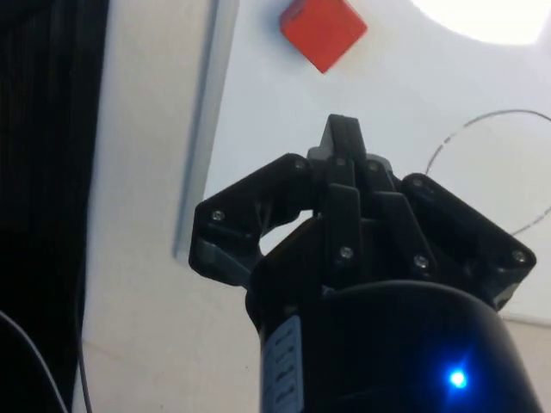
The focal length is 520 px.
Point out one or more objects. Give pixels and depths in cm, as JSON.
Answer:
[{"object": "drawn circle", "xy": [483, 163], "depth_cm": 54.2}]

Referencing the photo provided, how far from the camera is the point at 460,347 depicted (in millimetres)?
107

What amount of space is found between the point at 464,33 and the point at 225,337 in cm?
45.9

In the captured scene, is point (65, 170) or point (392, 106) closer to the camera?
point (392, 106)

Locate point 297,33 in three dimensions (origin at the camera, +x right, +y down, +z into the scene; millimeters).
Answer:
(16, -145, 418)

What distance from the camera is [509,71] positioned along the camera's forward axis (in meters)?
0.479

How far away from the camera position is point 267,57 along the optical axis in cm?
48.1

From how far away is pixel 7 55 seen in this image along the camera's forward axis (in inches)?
47.35

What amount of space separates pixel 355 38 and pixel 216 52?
5.23 inches

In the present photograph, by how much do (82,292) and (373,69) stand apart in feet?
1.430

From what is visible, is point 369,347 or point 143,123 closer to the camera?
point 369,347

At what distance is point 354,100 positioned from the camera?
50.4 cm

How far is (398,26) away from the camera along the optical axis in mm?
465

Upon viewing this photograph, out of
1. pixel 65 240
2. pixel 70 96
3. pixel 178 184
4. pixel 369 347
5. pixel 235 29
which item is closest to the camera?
pixel 369 347

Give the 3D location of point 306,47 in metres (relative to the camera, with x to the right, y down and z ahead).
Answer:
(0.023, -0.135, 0.423)

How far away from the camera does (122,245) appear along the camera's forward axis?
1.993 feet

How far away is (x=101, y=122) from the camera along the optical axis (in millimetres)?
520

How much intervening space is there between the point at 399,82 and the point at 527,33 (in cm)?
11.4
